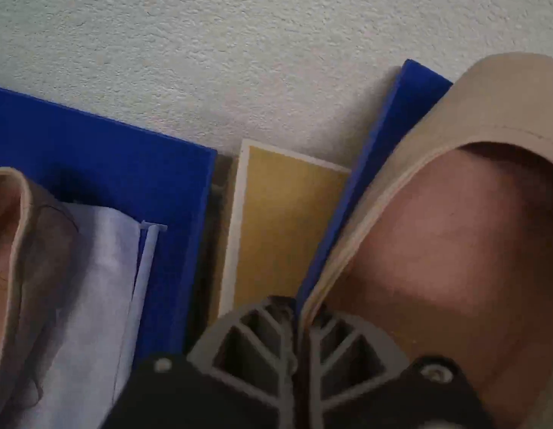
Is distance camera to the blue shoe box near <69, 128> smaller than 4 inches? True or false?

False.

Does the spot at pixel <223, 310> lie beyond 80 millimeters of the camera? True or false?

True.

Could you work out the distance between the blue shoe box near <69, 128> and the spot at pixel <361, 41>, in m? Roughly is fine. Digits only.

0.17

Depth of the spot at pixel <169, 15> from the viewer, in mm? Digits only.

205

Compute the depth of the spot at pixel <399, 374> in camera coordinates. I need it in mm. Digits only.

77

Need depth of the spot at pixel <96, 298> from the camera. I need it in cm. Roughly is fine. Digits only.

21

